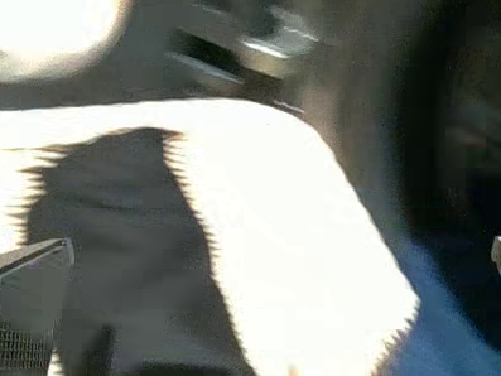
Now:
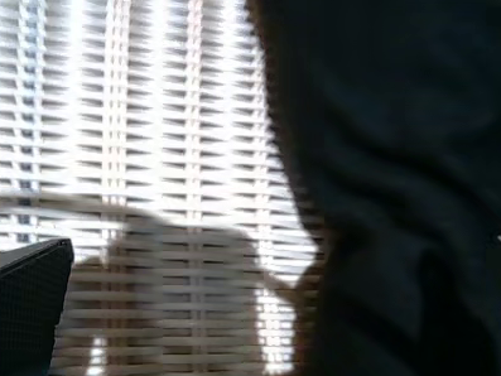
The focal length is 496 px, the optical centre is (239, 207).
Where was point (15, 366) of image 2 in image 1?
on the gripper
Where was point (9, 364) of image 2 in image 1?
on the gripper
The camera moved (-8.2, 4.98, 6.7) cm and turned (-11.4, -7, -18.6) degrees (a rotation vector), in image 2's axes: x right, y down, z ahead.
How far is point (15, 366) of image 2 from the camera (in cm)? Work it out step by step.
In image 1: it moves with the camera, so can't triangulate
Depth by eye ≈ 8.2 cm
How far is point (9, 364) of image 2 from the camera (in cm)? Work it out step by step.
In image 1: it moves with the camera, so can't triangulate
Depth by eye ≈ 7.9 cm
